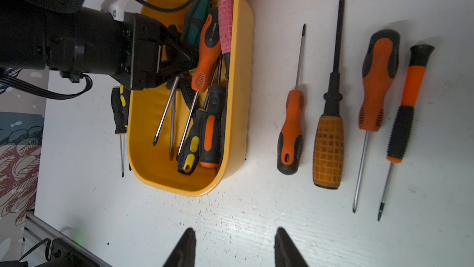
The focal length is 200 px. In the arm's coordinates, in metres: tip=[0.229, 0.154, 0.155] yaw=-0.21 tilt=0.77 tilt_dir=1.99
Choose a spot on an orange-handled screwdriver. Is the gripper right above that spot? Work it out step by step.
Orange-handled screwdriver: at (290, 141)
Going straight down, the gripper lands at: (300, 189)
Gap right in the image: about -0.002 m
Gap up in the image: about 0.048 m
Image right, in the arm's axes = (cos(yaw), sin(yaw)) = (cos(-0.21), sin(-0.21)) = (0.978, -0.208)
Image up, in the arm's axes = (-sin(yaw), cos(yaw)) = (0.208, 0.978)
Move = gap right * image right + gap up * image up = -0.002 * (0.978, -0.208) + 0.048 * (0.208, 0.978) = (0.008, 0.047) m
Goal = tip + move = (0.229, 0.154) + (0.008, 0.047) = (0.237, 0.201) m
Distance to move = sqrt(0.008^2 + 0.047^2) = 0.048 m
Lined up (within 0.02 m)? 0.048 >= 0.02, so no
